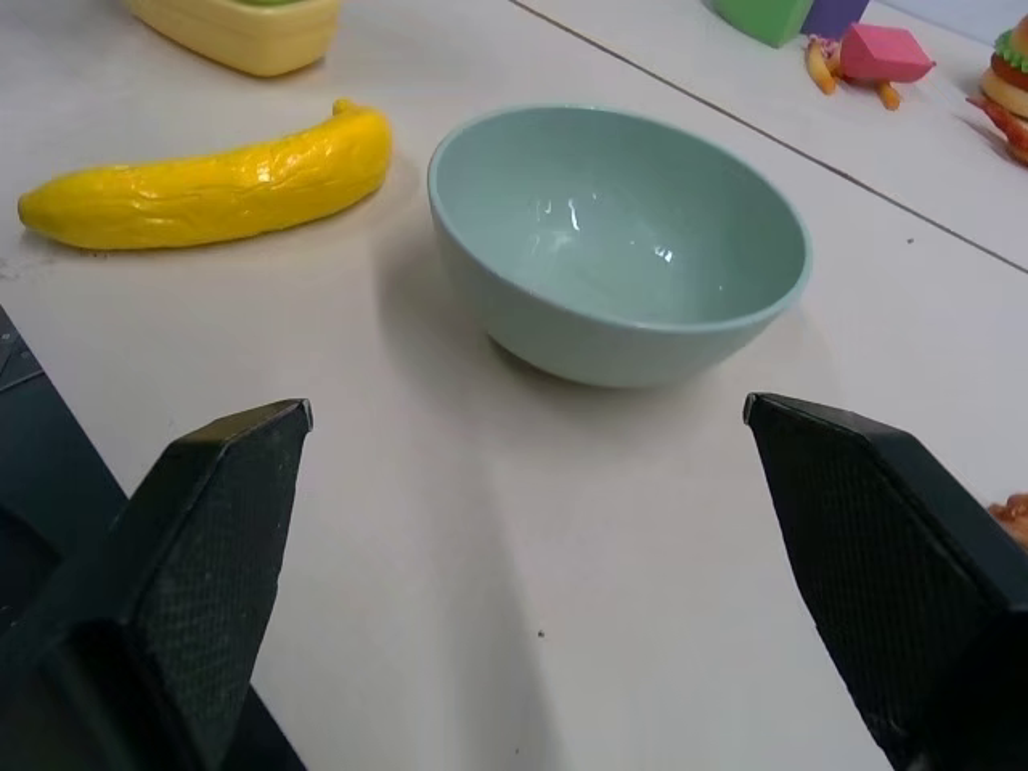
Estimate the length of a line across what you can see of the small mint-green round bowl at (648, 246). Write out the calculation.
True span ≈ 12.4 cm
Edges: (440, 246), (810, 246)
Span in pixels = 810 - 440 = 370 px
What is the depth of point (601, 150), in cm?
26.1
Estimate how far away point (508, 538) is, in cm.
18.9
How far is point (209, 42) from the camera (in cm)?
32.6
